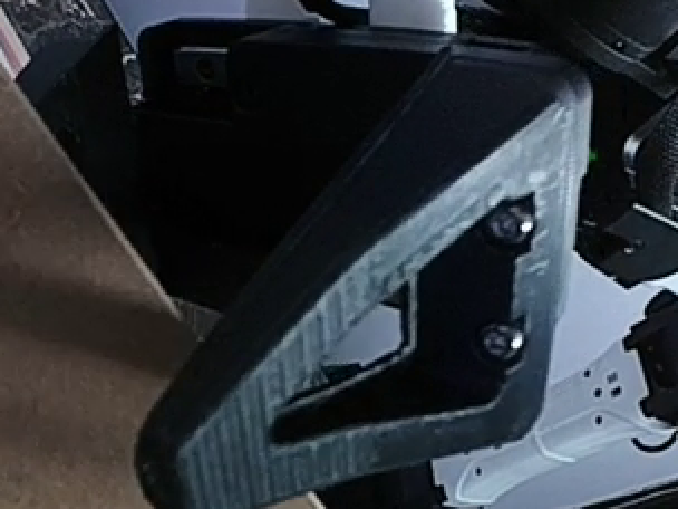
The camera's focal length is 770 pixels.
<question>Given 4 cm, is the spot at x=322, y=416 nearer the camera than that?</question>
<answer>no</answer>
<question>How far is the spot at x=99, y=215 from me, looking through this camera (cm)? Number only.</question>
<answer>10.9</answer>
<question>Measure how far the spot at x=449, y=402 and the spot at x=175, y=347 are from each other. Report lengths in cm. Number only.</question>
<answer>4.5</answer>
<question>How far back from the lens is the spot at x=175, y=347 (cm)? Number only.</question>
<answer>11.5</answer>
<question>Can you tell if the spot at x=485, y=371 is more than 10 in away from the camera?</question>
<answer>no</answer>
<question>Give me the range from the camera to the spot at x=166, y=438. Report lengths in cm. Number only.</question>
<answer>8.3</answer>
